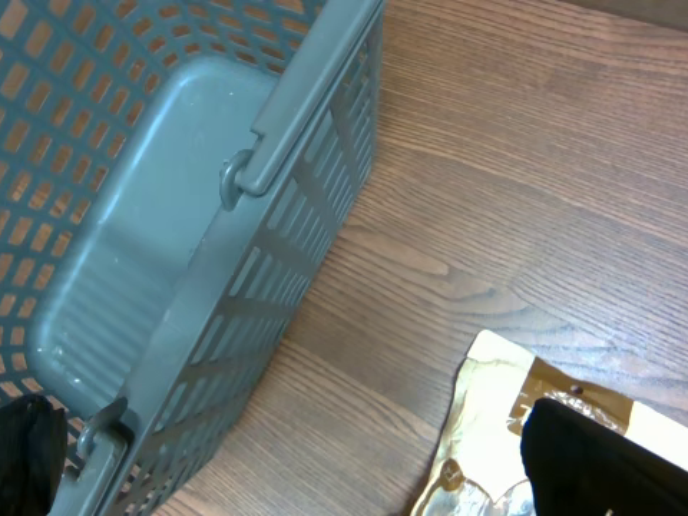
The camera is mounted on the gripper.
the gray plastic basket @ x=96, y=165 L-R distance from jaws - 17.7 centimeters left.
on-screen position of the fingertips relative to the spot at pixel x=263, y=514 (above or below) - Above.
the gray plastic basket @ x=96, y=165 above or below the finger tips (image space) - Above.
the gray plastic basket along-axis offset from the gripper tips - 36.5 centimeters.
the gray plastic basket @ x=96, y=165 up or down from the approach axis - Down.
